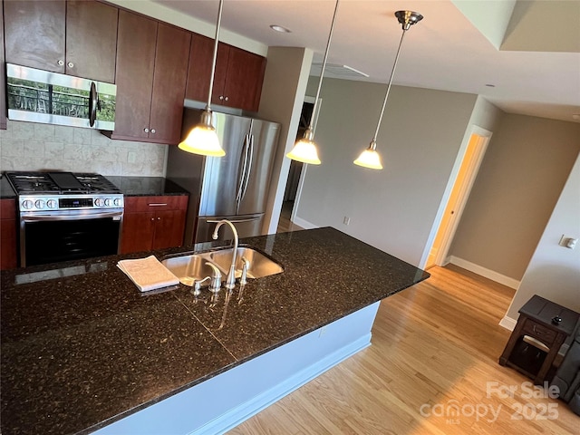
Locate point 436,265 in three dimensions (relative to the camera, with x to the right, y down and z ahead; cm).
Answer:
(224, 73, 518)

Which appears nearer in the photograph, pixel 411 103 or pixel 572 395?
pixel 572 395

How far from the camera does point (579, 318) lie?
9.57 ft

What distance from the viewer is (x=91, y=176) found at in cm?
305

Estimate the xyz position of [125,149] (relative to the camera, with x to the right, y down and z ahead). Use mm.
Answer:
(-1593, -663, 3279)

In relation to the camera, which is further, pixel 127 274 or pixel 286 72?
pixel 286 72

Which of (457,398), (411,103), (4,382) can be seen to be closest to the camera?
(4,382)

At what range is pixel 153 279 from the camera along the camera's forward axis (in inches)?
64.5

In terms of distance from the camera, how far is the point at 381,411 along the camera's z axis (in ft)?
7.48

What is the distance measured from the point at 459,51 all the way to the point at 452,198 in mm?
3139

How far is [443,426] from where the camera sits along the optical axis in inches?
89.0

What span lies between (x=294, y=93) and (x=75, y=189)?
2.16 meters

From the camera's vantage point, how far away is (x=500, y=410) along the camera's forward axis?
2510mm

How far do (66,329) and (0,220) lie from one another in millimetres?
1635

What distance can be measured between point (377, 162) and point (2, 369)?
1.92 m

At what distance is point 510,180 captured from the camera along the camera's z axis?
4.69 meters

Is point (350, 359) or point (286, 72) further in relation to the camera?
point (286, 72)

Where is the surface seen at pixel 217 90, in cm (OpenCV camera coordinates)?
(-71, -126, 335)

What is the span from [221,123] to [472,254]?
166 inches

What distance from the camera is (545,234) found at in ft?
11.2

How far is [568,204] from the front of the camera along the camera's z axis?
3250 mm

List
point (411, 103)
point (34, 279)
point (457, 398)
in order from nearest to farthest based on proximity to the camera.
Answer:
point (34, 279)
point (457, 398)
point (411, 103)

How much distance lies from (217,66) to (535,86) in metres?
2.77
